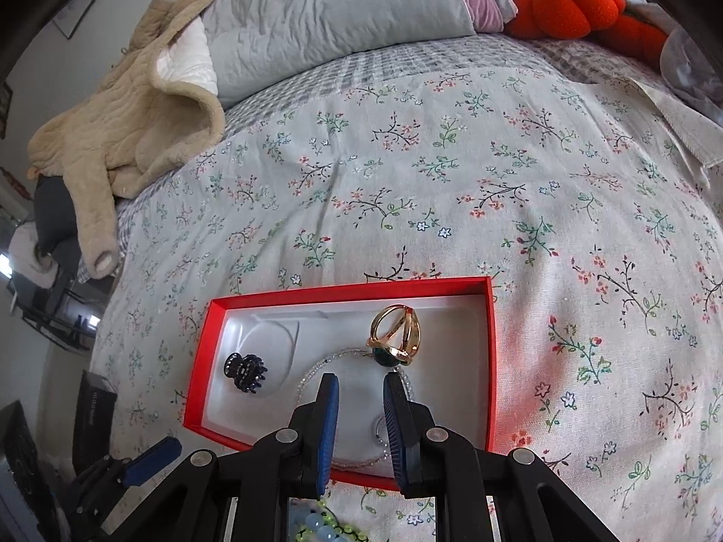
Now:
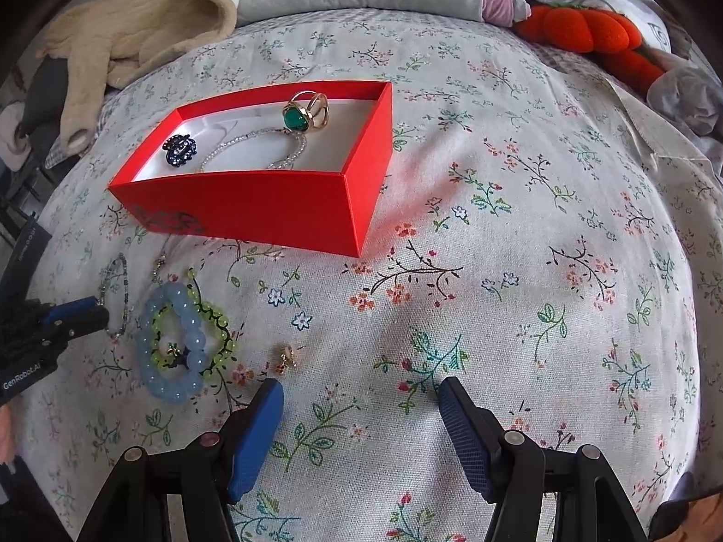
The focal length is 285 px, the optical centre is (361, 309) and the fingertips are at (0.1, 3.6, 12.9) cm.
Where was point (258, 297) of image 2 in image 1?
[397, 521]
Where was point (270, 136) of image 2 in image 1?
[354, 360]
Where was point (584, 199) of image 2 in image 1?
[669, 300]
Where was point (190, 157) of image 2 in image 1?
[263, 378]
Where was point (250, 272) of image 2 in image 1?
[384, 504]
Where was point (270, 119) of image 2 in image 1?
[343, 325]
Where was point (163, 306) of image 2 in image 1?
[302, 529]
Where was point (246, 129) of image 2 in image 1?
[317, 341]
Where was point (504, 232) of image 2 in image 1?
[606, 400]
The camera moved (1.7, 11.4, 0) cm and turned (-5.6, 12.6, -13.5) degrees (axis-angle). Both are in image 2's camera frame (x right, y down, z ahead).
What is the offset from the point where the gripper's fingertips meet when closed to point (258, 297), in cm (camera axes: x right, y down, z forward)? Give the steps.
In image 1: (397, 521)
Lens distortion: too large to triangulate
Depth by eye: about 14.1 cm
Right of the camera: about -5.4 cm
Down from the camera: about -0.7 cm
Offset = (right, down, depth) - fingertips = (-5.4, -0.7, 14.1) - (0.1, 3.6, 12.9) = (-5.5, -4.3, 1.2) cm
Between the fingers? no
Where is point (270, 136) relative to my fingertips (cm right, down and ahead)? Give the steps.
In image 1: (354, 360)
Lens distortion: too large to triangulate
Depth by eye: about 14.3 cm
Right of the camera: about -5.5 cm
Down from the camera: about -10.5 cm
Offset = (right, down, depth) - fingertips = (-5.5, -10.5, 14.3) - (0.1, 3.6, 12.9) = (-5.6, -14.1, 1.4) cm
Between the fingers? no
